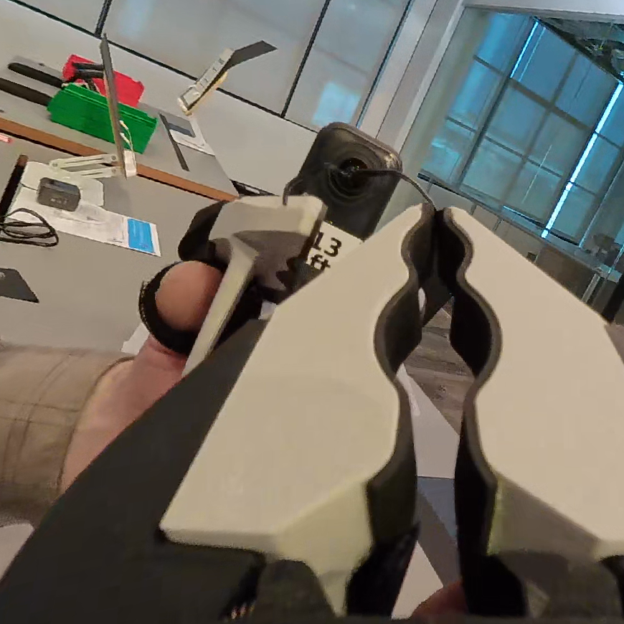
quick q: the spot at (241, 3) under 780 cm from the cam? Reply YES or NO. YES
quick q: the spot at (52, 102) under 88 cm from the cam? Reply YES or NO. NO
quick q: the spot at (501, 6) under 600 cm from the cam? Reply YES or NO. YES
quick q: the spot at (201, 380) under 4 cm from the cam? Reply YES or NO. NO
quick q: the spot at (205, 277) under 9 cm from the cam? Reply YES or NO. NO
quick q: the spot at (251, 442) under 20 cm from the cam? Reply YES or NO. YES
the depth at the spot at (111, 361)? 31 cm
